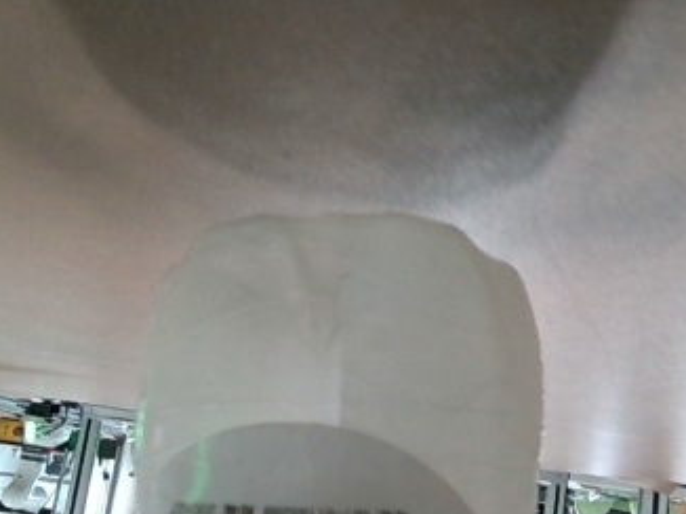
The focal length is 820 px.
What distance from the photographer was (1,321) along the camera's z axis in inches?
18.33

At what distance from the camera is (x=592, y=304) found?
227 millimetres

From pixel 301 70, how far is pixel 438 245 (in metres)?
0.03

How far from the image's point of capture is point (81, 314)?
15.76 inches

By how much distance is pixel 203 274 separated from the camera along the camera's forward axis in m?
0.13

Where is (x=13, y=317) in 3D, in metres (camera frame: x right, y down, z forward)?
(-0.171, 0.032, 0.438)

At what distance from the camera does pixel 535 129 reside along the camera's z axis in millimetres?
129

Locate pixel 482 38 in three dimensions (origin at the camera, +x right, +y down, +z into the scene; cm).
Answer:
(1.8, -2.8, 10.7)

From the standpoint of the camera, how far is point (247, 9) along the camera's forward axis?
0.11 metres

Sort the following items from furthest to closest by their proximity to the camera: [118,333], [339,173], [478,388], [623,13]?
[118,333] → [339,173] → [478,388] → [623,13]

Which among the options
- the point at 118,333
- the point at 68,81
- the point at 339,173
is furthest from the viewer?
the point at 118,333

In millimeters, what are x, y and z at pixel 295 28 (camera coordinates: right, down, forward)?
(-6, -30, 113)

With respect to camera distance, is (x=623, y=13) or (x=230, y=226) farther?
(x=230, y=226)

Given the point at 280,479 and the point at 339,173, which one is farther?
the point at 339,173

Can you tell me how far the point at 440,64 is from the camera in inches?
4.53

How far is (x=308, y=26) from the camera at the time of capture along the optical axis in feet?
0.37

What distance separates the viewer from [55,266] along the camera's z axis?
0.961 ft

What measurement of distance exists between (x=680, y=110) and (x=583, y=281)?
96mm

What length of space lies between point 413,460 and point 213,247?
1.74 inches

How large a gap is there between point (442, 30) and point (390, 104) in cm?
2.3

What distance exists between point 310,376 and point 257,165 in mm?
61

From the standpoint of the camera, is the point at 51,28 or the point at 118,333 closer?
the point at 51,28
